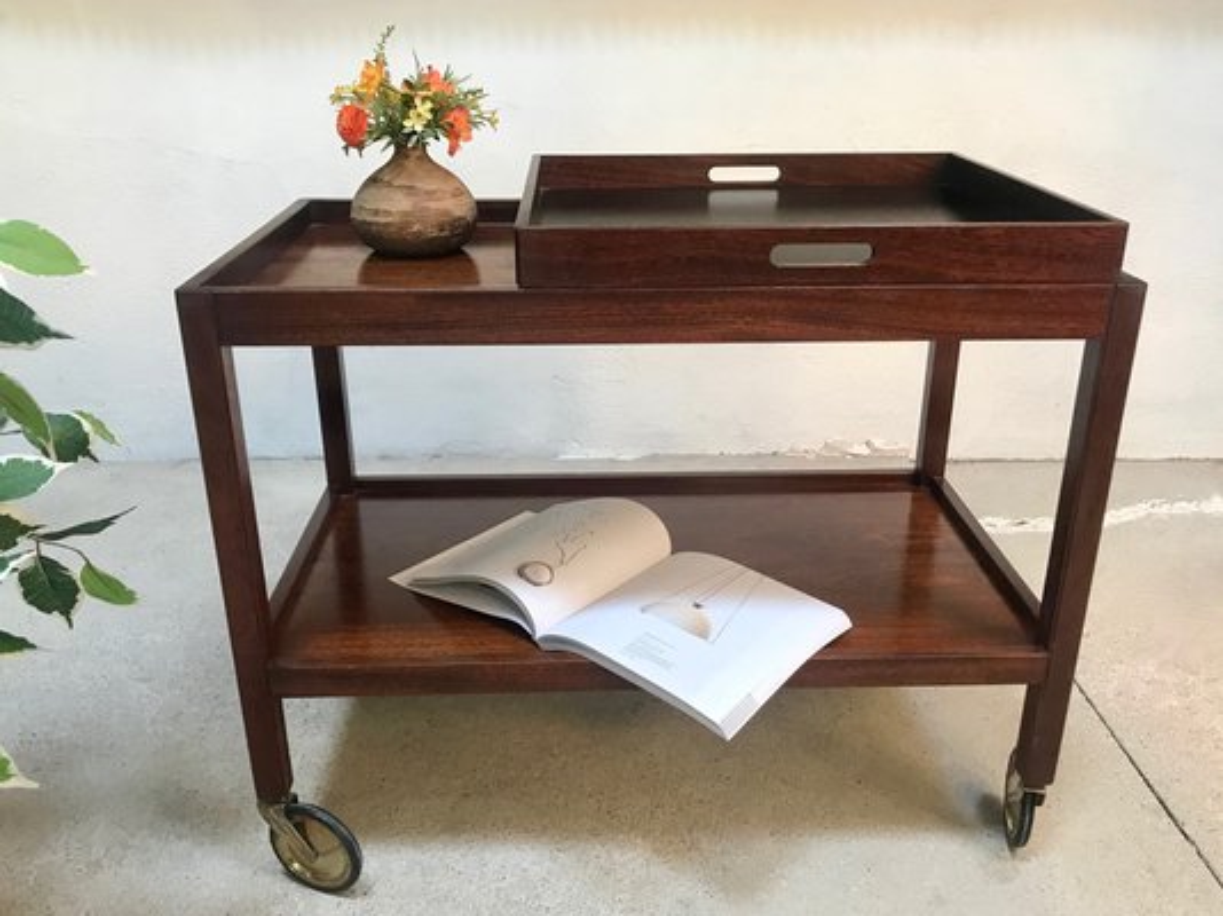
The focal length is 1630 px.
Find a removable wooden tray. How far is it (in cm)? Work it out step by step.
Position in the image: (800, 223)
Opposite edges: (521, 218), (1125, 232)
Span in the image = sqrt((1125 - 521)**2 + (232 - 218)**2) = 604 px
Physical span ~ 45.9 cm
Depth = focal length * physical span / span in the image = 1630 * 45.9 / 604 = 123.9 cm
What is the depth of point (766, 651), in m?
1.30
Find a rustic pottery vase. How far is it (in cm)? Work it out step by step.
Position in the image: (413, 207)
Opposite edges: (353, 198), (475, 216)
Span in the image = sqrt((475 - 353)**2 + (216 - 198)**2) = 123 px
Physical span ~ 10.0 cm
Depth = focal length * physical span / span in the image = 1630 * 10.0 / 123 = 132.5 cm
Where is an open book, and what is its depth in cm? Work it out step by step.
Position in the image: (635, 605)
Opposite edges: (397, 573), (809, 656)
Span in the image = sqrt((809 - 397)**2 + (656 - 573)**2) = 420 px
Physical span ~ 35.1 cm
Depth = focal length * physical span / span in the image = 1630 * 35.1 / 420 = 136.2 cm
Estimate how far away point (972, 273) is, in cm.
120.1
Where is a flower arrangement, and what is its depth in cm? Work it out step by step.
Position in the image: (408, 106)
Opposite edges: (333, 101), (495, 113)
Span in the image = sqrt((495 - 333)**2 + (113 - 101)**2) = 162 px
Physical span ~ 13.2 cm
Depth = focal length * physical span / span in the image = 1630 * 13.2 / 162 = 132.8 cm
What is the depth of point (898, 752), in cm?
147.7
